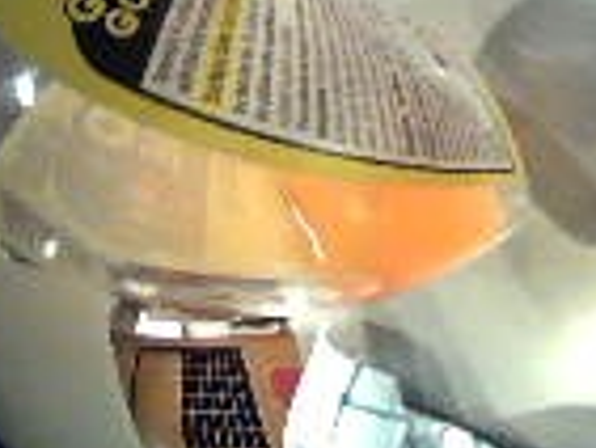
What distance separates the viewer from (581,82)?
0.208ft

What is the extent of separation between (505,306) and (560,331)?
2.7 centimetres

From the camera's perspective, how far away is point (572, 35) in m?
0.061

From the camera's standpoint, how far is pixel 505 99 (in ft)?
0.317

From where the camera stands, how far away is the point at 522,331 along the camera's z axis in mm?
111

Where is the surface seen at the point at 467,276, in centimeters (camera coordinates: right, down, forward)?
(7.3, 2.9, 14.0)

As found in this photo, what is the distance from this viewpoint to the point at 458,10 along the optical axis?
0.113 meters

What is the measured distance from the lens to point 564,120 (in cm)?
7.3

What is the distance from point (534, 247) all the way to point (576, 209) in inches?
0.94

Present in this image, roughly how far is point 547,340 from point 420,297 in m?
0.087

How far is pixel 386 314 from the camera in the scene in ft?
0.769

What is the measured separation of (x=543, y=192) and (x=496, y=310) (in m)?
0.059

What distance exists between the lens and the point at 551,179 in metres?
0.084

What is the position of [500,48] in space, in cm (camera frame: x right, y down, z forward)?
(7.6, -6.5, 9.3)

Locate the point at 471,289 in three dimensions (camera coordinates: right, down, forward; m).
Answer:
(0.073, 0.035, 0.138)

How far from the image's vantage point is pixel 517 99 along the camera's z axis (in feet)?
0.298
